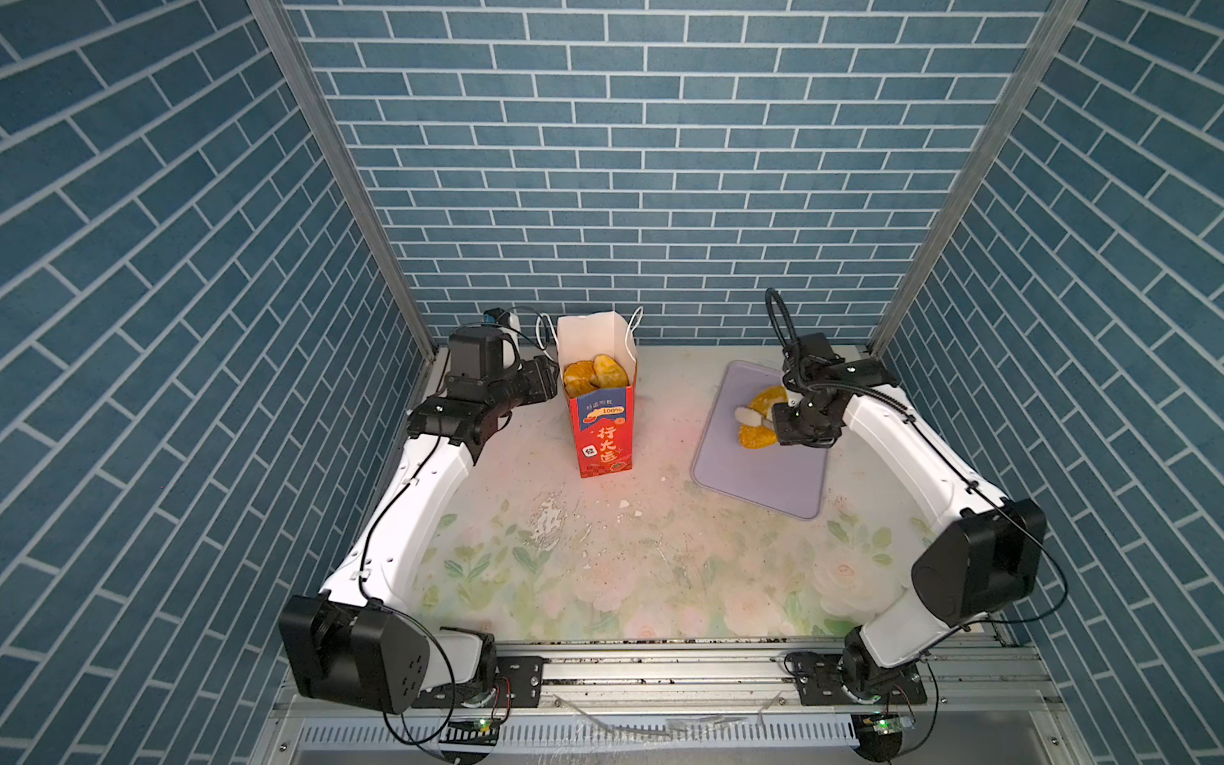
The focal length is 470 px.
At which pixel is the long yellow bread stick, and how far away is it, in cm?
(607, 373), 98.7 cm
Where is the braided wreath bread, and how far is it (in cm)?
(577, 382), 96.5 cm
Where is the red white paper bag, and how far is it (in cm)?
(595, 354), 102.5 cm
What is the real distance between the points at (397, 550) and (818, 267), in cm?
102.2
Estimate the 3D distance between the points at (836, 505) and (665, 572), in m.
0.380
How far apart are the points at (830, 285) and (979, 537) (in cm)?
81.6
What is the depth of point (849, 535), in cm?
91.7
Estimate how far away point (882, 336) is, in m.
1.251
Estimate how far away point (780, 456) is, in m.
1.026
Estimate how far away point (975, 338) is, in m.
0.923
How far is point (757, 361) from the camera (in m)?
1.225
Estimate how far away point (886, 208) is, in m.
0.984
